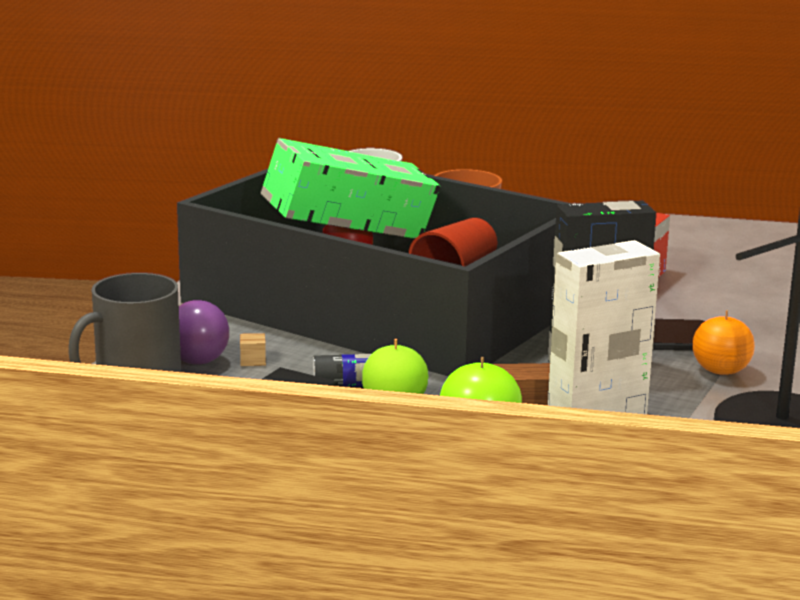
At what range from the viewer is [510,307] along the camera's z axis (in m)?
1.666

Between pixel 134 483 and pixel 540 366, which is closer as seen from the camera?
pixel 134 483

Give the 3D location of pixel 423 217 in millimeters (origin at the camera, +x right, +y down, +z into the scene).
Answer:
(27, -95, 1814)

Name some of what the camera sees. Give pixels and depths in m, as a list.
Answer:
- ball [202, 332]: 1.604 m
- battery [341, 368]: 1.576 m

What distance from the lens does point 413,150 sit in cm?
420.5

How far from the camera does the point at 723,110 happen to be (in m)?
4.099

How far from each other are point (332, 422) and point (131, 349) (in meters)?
0.480

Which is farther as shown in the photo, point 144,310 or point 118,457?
point 144,310

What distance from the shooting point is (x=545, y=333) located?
5.700ft

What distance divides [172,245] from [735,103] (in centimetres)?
156.7

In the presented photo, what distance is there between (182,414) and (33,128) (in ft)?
10.835

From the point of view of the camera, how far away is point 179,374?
112.9cm

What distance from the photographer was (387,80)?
414.2cm

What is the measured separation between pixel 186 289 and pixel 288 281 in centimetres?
15.1

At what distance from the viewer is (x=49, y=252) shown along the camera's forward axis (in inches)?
173.07

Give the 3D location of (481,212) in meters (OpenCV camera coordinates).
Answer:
(0.095, -0.102, 1.844)

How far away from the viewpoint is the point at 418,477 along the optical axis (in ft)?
3.627

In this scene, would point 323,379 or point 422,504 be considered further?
point 323,379
